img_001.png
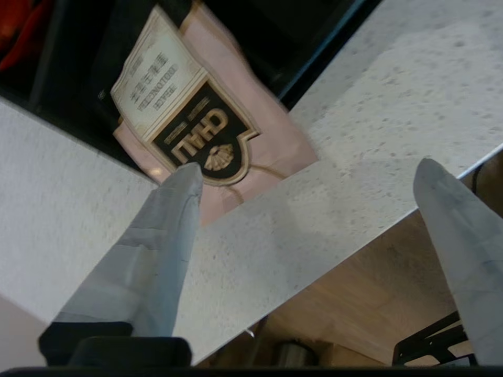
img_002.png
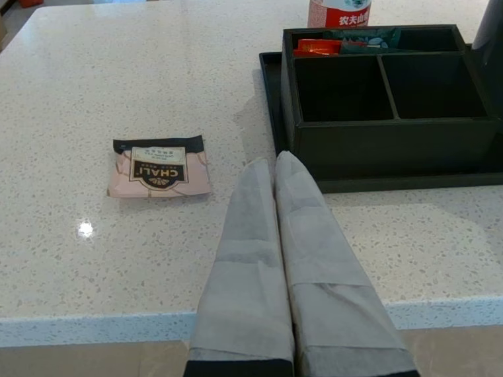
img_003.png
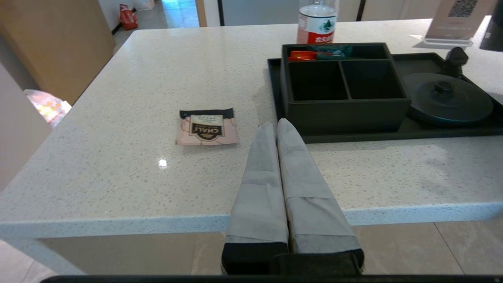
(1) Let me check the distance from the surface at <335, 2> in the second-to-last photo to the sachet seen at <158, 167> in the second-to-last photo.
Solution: The direct distance between the surface at <335, 2> in the second-to-last photo and the sachet seen at <158, 167> in the second-to-last photo works out to 0.237 m.
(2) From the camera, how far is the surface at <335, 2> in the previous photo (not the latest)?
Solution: The picture puts the surface at <335, 2> in the previous photo (not the latest) at a depth of 0.427 m.
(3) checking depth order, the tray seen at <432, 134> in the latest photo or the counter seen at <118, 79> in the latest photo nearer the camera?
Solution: The nearer to the camera, of the tray seen at <432, 134> in the latest photo and the counter seen at <118, 79> in the latest photo, is the tray.
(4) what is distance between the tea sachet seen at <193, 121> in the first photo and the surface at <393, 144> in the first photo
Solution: The Euclidean distance from the tea sachet seen at <193, 121> in the first photo to the surface at <393, 144> in the first photo measures 0.124 m.
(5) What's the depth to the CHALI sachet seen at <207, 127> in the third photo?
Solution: The CHALI sachet seen at <207, 127> in the third photo lies at roughly 0.394 m from the camera.
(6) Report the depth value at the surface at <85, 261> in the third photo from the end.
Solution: The surface at <85, 261> in the third photo from the end lies at roughly 0.351 m from the camera.
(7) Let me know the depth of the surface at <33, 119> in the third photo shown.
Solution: Seen from the camera, the surface at <33, 119> in the third photo shown lies at a depth of 1.548 m.
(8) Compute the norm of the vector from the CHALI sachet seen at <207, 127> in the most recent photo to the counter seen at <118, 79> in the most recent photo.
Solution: The real-world distance between the CHALI sachet seen at <207, 127> in the most recent photo and the counter seen at <118, 79> in the most recent photo is approximately 0.269 m.
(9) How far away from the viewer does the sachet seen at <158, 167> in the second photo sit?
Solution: Judging by eye, the sachet seen at <158, 167> in the second photo is 0.394 m from the camera.
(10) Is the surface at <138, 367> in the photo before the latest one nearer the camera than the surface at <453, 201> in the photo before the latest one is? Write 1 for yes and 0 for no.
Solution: 0
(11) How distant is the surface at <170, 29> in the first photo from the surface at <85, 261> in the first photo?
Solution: The vector from the surface at <85, 261> in the first photo to the surface at <170, 29> in the first photo has a length of 0.294 m.
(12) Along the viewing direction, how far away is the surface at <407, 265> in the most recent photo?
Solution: Judging by eye, the surface at <407, 265> in the most recent photo is 1.055 m from the camera.
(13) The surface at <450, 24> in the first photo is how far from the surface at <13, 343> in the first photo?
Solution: The 3D distance between the surface at <13, 343> in the first photo and the surface at <450, 24> in the first photo comes to 1.485 m.
